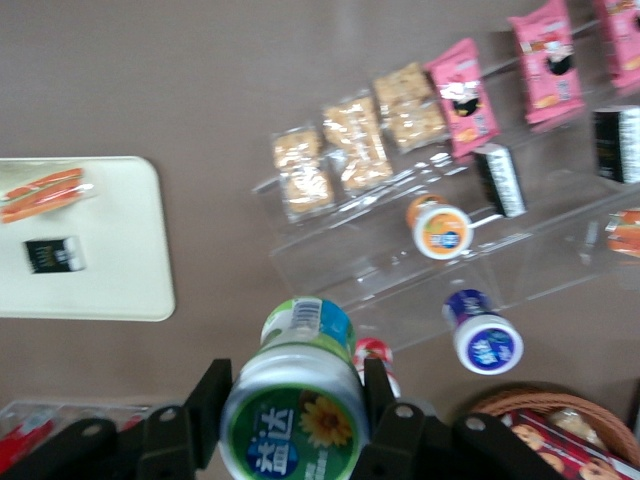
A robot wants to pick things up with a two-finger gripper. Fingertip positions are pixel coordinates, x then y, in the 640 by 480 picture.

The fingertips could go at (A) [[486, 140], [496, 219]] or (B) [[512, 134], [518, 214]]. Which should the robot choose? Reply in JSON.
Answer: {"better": "A", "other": "slips"}

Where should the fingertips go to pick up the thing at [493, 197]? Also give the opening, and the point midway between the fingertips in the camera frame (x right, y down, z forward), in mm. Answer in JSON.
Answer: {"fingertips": [[473, 188], [518, 170]], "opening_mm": 51, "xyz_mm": [190, -68, 425]}

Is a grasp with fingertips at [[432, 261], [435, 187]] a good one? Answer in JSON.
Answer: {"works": true}

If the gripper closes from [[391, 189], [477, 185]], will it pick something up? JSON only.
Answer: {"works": false, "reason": "slips"}

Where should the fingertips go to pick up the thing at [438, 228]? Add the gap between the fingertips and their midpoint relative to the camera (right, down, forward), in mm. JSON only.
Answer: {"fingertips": [[408, 247], [466, 203]], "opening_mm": 76, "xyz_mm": [122, -16, 418]}

